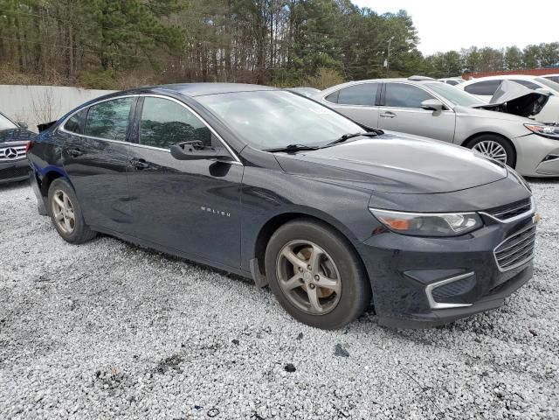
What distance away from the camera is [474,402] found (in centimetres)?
209

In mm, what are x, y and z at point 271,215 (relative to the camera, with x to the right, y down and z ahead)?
(-51, 35, 2734)

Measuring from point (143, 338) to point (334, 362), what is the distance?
119 cm

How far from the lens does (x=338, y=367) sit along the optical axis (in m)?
2.40

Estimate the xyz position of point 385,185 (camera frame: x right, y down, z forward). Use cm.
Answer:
(58, -14, 242)

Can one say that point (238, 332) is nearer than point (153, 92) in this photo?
Yes

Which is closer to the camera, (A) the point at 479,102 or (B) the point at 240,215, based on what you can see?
(B) the point at 240,215

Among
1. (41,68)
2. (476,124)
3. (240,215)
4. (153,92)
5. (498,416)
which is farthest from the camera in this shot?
(41,68)

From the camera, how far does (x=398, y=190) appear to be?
2.38m

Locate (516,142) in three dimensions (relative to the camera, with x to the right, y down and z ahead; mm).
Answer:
(3354, -957, 6285)

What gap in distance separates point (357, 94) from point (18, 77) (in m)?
20.3

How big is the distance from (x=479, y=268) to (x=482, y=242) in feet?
0.44

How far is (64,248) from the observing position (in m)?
4.41

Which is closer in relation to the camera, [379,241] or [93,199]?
[379,241]

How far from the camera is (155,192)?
11.1 feet

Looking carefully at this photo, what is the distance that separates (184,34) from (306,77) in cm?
1400

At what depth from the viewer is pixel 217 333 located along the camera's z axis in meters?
2.79

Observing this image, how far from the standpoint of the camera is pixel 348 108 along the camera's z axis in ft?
24.7

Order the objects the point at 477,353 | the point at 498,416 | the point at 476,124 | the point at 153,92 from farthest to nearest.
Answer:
the point at 476,124 → the point at 153,92 → the point at 477,353 → the point at 498,416

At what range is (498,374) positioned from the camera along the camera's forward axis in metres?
2.29

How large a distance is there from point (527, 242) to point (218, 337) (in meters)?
1.93

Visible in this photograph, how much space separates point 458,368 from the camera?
2348 mm

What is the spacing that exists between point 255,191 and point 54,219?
2.83 m
